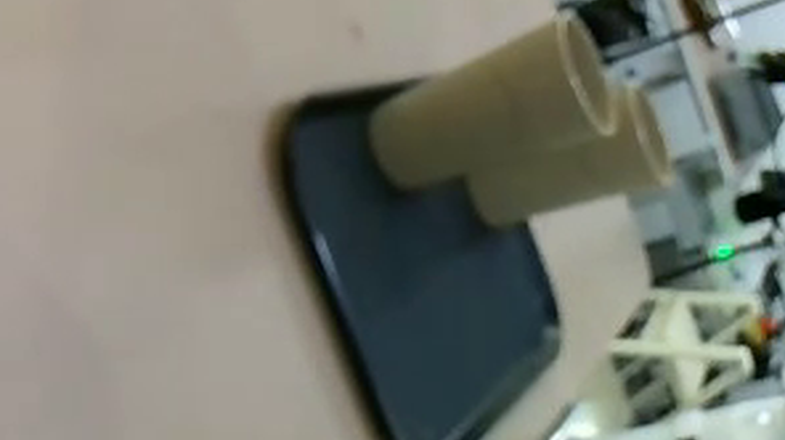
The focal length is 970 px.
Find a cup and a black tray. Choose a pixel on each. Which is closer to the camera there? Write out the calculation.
Cup: pixel (534, 96), depth ≈ 62.1 cm
Black tray: pixel (444, 308), depth ≈ 70.6 cm
Compare the depths: 62.1 < 70.6
Answer: cup
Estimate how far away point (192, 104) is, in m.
0.509
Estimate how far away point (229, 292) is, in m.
0.498
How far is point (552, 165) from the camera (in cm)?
76.9
